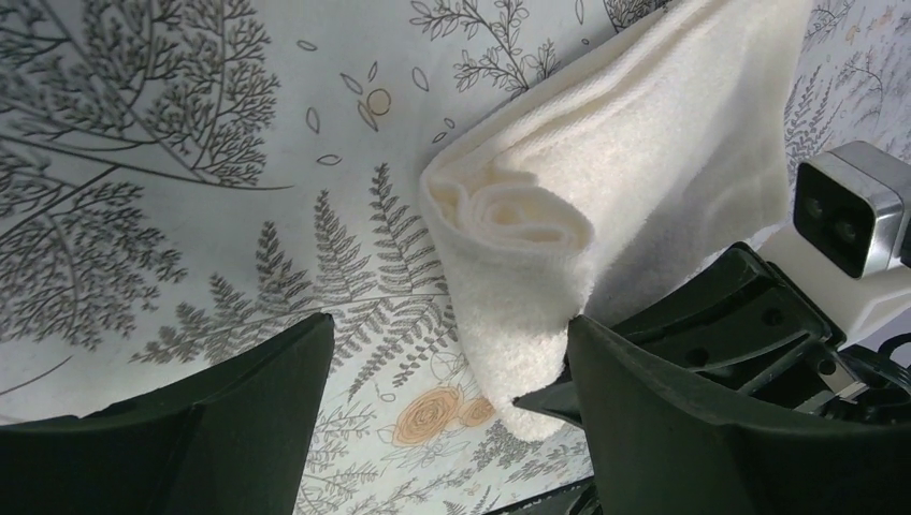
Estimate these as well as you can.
Relative to my fingertips, how far to the side is the towel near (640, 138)?
7.7 centimetres right
How much more forward travel do the fingers need to be level with the towel?
7.8 centimetres
